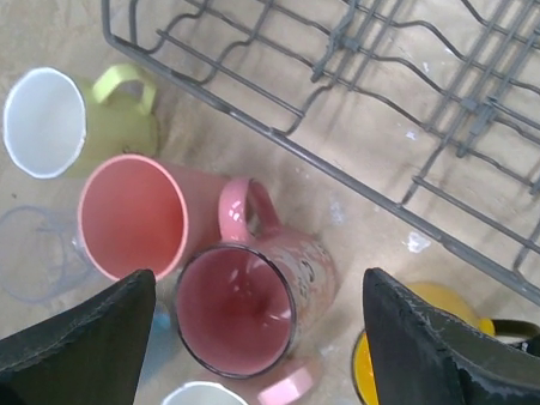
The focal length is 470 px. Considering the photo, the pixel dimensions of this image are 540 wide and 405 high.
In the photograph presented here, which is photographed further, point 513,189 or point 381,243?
point 381,243

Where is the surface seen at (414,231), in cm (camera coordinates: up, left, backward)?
(-2.4, -11.6, -36.9)

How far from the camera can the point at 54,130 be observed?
1.296 feet

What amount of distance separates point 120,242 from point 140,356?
226mm

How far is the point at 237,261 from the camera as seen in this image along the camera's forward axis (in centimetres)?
36.5

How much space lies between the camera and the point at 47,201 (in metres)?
0.503

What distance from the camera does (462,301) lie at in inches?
13.80

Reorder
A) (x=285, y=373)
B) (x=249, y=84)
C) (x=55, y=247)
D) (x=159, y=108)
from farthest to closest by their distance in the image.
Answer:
(x=55, y=247) → (x=159, y=108) → (x=249, y=84) → (x=285, y=373)

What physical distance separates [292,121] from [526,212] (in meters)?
0.198

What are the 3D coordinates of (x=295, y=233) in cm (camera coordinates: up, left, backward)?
(-2.5, -2.1, -38.0)

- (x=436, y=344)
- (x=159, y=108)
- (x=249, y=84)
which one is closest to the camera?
(x=436, y=344)

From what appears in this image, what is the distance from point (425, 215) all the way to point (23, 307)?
1.441 feet

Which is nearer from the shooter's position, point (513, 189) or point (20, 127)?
point (513, 189)

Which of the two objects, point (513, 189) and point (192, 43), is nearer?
point (513, 189)

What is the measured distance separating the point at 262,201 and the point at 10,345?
10.47 inches

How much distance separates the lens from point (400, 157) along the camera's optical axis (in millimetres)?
370

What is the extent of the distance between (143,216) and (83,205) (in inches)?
2.34

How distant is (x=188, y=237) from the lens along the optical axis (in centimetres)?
29.8

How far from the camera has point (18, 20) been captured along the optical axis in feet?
1.672

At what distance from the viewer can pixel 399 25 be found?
0.364 meters

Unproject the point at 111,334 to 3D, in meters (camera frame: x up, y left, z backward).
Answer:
(-0.032, 0.038, -0.112)

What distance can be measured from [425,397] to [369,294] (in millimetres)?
53

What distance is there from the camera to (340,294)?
0.393m
